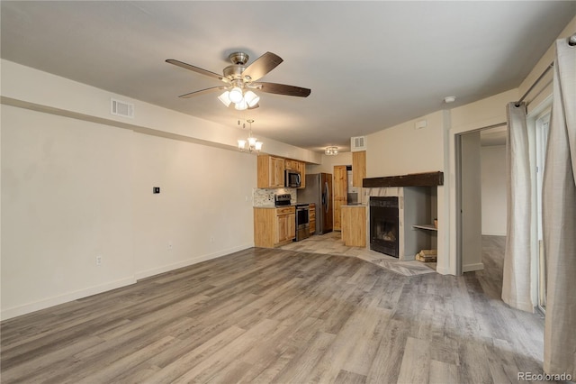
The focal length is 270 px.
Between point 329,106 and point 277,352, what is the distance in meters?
3.35

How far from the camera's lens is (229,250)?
609 cm

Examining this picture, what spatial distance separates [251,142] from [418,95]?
2.61 m

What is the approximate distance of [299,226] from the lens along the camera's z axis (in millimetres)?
7527

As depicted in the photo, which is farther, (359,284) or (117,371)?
(359,284)

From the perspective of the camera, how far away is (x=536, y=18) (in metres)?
2.06

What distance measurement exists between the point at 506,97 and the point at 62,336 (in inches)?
228

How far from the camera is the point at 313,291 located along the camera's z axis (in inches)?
144

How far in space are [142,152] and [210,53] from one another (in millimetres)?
2527

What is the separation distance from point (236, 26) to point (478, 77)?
111 inches

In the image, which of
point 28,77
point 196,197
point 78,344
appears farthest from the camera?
point 196,197

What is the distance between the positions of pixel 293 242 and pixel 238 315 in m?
4.31

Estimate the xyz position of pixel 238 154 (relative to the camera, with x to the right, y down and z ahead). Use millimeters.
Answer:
(-1160, -883, 6410)

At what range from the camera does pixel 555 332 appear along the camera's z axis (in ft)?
6.19

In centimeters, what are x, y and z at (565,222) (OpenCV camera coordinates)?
(189, 21, 185)

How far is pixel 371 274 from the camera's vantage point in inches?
173

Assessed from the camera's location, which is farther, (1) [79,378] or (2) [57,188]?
(2) [57,188]

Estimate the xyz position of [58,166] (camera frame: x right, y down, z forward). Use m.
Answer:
(-2.86, -0.32, 3.37)

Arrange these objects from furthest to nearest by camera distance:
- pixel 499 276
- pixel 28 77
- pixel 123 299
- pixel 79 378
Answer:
pixel 499 276, pixel 123 299, pixel 28 77, pixel 79 378

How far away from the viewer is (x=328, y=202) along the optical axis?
343 inches

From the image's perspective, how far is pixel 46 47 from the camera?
8.12 ft

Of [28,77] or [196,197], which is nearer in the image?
[28,77]

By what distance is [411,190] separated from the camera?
5.29m
